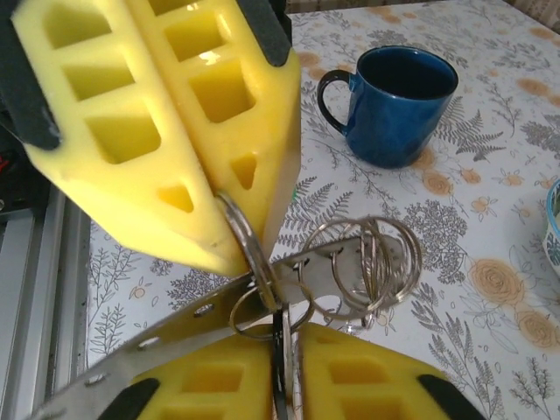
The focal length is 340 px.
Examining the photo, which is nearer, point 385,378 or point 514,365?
point 385,378

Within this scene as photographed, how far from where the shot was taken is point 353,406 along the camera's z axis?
2.31 inches

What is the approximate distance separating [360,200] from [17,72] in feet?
0.93

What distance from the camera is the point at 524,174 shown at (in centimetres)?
34.7

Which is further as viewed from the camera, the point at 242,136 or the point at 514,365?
the point at 514,365

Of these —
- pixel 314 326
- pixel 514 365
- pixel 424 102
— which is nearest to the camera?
pixel 314 326

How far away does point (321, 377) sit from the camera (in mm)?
64

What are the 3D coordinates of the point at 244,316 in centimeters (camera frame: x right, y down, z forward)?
(-0.9, 2.5, 8.0)

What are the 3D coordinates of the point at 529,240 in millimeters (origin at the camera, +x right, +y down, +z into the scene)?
(217, 27, 297)

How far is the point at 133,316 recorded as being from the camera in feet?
0.80

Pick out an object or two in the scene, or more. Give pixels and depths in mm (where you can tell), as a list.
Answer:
- keyring (249, 246)
- flat holed metal strip (185, 325)
- thin black-edged key (282, 377): 74 mm
- blue mug (398, 105): 280 mm

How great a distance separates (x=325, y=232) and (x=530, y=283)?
16.9cm

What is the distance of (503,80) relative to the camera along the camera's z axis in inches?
18.05

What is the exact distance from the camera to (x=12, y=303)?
247mm

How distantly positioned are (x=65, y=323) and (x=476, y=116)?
18.19 inches

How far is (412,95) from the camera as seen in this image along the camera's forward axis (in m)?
0.35

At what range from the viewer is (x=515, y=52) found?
50.7 cm

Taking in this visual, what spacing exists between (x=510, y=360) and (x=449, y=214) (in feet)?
0.41
